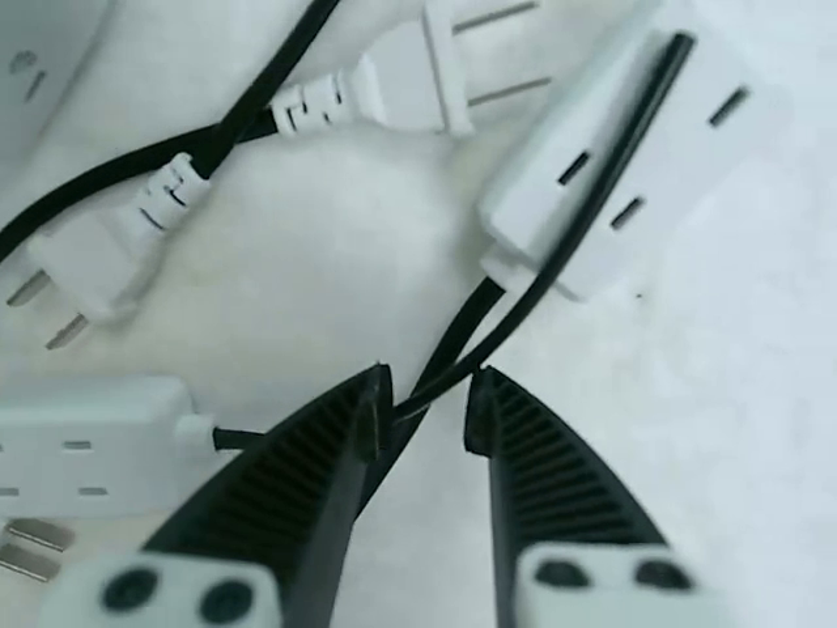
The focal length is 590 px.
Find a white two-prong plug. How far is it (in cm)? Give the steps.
Position in the image: (100, 258)
Edges: (91, 212), (139, 300)
Apparent span = √((139 − 91)² + (300 − 212)²) = 100 px
Actual span ≈ 2.2 cm
Depth = focal length × actual span ÷ apparent span = 590 × 2.2 ÷ 100 = 13.0 cm
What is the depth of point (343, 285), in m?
0.14
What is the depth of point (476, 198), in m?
0.12
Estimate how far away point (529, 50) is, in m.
0.11
